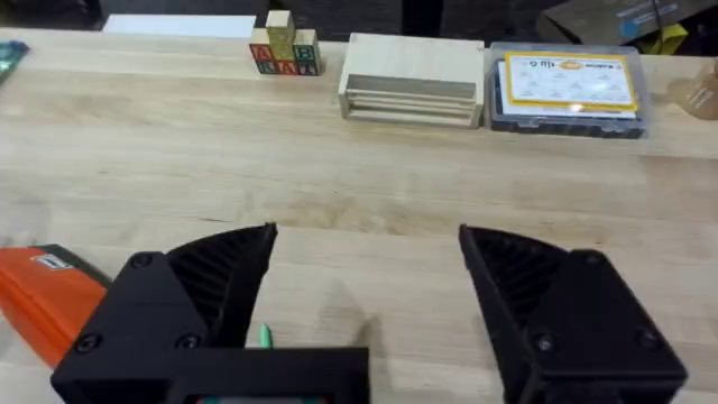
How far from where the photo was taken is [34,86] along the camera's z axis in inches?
24.94

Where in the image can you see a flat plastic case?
(572,83)

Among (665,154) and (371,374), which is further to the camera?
(665,154)

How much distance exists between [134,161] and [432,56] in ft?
1.407

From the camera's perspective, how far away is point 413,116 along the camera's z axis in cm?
56.0

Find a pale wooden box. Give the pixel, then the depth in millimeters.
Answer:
[415,77], 535 millimeters

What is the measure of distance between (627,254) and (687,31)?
1.471m

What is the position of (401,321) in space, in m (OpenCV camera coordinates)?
(0.040, 0.135, 0.443)

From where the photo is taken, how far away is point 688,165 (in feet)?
1.690

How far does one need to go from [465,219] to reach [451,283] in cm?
8.2

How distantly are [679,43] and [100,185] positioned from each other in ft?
5.973

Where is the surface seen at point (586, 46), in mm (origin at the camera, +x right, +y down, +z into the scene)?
(307, -207, 566)

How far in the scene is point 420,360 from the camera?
424 millimetres

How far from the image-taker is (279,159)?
548 mm

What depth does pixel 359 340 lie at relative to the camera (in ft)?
1.431

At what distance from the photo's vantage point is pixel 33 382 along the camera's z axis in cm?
43.4

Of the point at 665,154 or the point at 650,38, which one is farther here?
the point at 650,38

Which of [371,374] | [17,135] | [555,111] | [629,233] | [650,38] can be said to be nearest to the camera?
[371,374]

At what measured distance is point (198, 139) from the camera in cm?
57.1
